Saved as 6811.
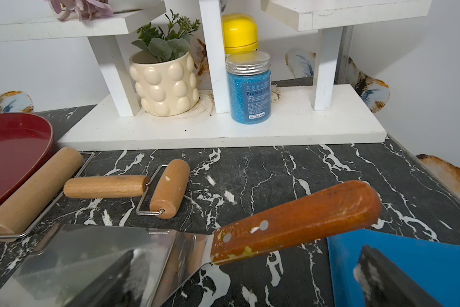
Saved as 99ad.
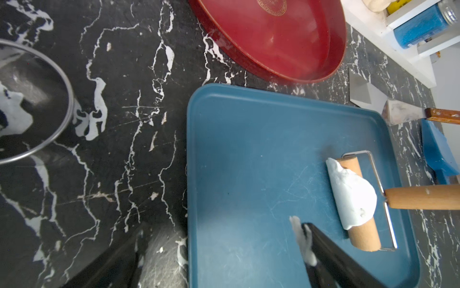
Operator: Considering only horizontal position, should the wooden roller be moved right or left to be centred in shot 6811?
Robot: right
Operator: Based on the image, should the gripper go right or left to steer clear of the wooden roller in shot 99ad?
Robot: left
